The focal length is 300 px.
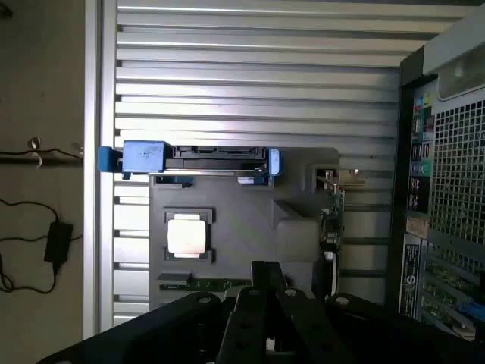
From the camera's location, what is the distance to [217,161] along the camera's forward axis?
7.56 inches

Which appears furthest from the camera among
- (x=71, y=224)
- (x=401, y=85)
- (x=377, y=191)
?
(x=71, y=224)

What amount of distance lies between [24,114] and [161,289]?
1281 mm

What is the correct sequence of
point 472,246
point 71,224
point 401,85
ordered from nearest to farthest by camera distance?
point 472,246 → point 401,85 → point 71,224

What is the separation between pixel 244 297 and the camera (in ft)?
0.343

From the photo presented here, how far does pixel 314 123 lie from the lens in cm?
34.6

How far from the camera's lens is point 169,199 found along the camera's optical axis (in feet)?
1.128

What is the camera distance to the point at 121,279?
0.359 m

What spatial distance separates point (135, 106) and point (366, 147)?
0.274 m

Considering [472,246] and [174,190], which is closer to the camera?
[472,246]

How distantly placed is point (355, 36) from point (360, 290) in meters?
0.298

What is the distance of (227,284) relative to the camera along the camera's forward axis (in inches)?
13.27

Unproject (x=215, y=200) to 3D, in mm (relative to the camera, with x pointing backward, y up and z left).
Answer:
(-343, -17, 30)

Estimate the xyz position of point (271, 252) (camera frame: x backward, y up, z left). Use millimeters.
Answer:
(-343, -77, -33)

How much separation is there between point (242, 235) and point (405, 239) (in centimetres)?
18.2

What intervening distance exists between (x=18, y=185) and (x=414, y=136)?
1449mm

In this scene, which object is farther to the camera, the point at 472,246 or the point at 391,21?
the point at 391,21

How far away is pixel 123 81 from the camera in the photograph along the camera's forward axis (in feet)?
1.149

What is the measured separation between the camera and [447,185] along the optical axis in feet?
0.863

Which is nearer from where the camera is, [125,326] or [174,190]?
[125,326]

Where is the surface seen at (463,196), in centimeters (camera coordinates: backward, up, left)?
(-24.3, -0.9, -18.2)

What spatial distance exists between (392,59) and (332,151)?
12.7 centimetres

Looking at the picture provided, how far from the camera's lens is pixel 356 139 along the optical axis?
346 millimetres
